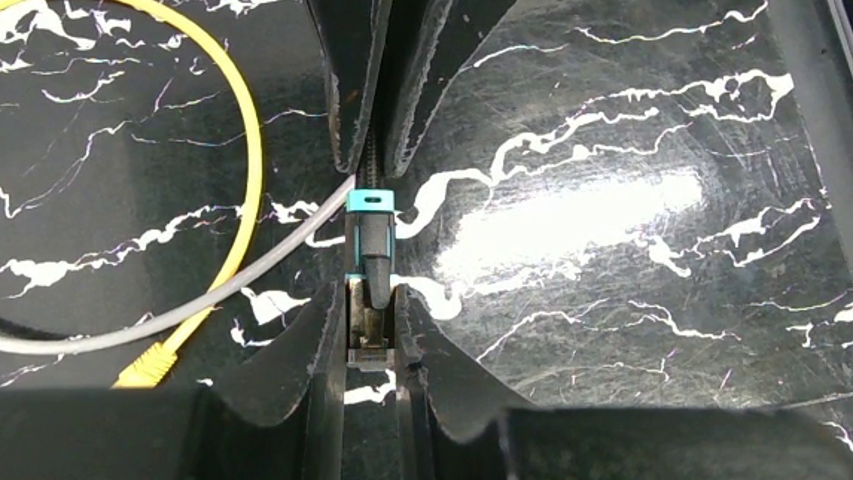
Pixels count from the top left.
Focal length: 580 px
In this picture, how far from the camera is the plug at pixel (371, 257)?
13.8 cm

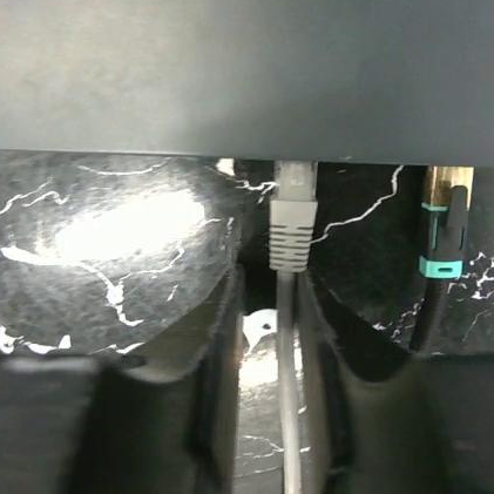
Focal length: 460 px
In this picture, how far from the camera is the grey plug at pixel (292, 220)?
13.4 cm

